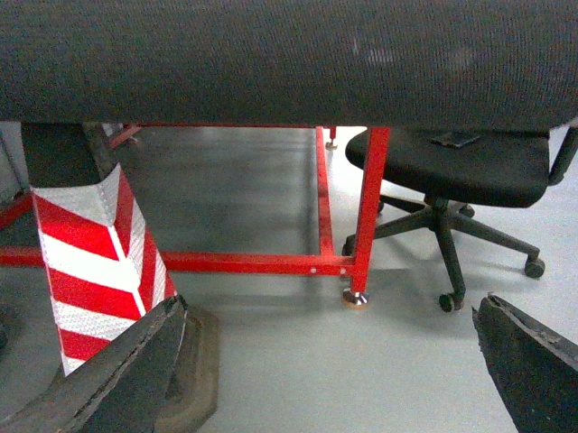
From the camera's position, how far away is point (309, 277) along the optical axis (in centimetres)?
115.7

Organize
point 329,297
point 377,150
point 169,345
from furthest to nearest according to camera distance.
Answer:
point 329,297
point 377,150
point 169,345

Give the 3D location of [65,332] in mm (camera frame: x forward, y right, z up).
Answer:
(654, -415, -197)

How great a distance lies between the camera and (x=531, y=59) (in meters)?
0.17

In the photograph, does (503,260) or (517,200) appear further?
(503,260)

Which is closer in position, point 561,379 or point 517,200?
point 561,379

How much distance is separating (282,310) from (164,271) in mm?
379

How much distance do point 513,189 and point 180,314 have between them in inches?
36.05

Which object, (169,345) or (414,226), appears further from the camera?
(414,226)

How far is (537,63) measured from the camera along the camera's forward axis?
16.6cm

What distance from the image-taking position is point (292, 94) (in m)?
0.18

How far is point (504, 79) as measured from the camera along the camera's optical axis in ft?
0.55

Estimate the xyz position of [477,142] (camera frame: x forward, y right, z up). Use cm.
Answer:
(101.6, 51.8, 23.3)

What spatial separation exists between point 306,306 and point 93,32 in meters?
0.96

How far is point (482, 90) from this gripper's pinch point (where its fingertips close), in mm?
138

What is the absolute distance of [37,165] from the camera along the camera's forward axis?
21.22 inches

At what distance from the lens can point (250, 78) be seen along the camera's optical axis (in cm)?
17.0

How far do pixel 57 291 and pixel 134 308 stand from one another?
128mm

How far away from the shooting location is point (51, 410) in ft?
0.21

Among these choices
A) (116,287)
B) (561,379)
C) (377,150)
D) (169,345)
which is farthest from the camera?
(377,150)

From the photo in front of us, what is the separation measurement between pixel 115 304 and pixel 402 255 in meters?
0.93

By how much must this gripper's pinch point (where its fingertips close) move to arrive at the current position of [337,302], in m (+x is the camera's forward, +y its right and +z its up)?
(0.963, 0.118, -0.209)

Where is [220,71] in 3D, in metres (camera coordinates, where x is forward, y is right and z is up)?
(0.174, -0.035, 0.074)

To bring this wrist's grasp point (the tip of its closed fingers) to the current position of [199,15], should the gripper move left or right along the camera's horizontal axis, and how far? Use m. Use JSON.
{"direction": "left", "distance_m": 0.052}

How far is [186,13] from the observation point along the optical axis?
0.16m

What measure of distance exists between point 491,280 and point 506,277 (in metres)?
0.06

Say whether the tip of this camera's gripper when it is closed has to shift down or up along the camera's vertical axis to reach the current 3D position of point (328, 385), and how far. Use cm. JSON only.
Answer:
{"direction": "down", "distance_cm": 35.7}
